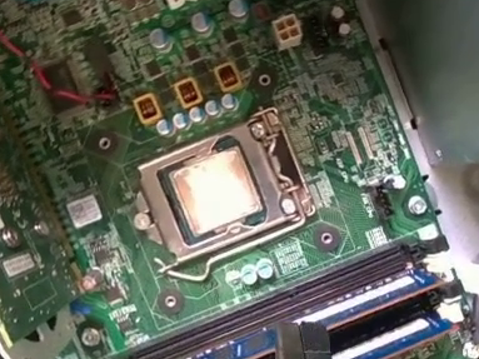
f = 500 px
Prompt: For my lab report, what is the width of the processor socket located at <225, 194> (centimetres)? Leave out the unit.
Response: 5.0

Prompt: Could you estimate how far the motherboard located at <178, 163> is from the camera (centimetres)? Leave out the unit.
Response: 21.2

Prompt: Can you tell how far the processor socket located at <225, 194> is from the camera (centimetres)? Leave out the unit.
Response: 21.3

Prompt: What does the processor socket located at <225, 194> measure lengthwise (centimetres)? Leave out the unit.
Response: 7.3

